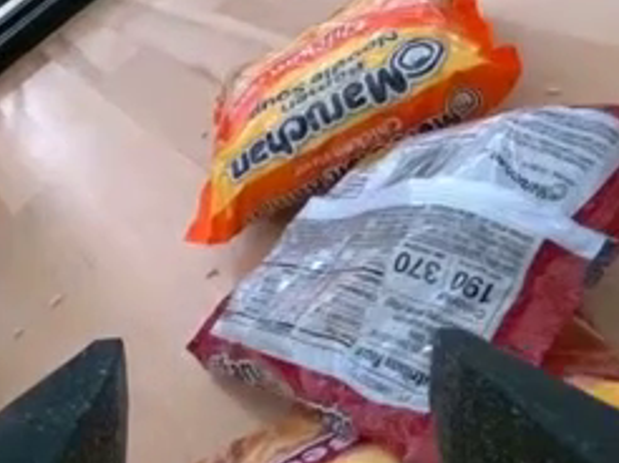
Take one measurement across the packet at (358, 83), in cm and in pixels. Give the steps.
Real size ≈ 12.1 cm
Edges: (212, 156), (485, 22)
Apparent size = √((485 − 212)² + (156 − 22)²) = 304 px
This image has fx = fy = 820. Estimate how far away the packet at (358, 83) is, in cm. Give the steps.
Distance from the camera = focal length × real size ÷ apparent size = 820 × 12.1 ÷ 304 = 32.6 cm
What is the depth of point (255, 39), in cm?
49.5
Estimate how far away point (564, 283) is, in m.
0.189
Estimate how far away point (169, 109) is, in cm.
48.5
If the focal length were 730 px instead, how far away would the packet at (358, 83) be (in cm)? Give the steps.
Distance from the camera = focal length × real size ÷ apparent size = 730 × 12.1 ÷ 304 = 29.1 cm
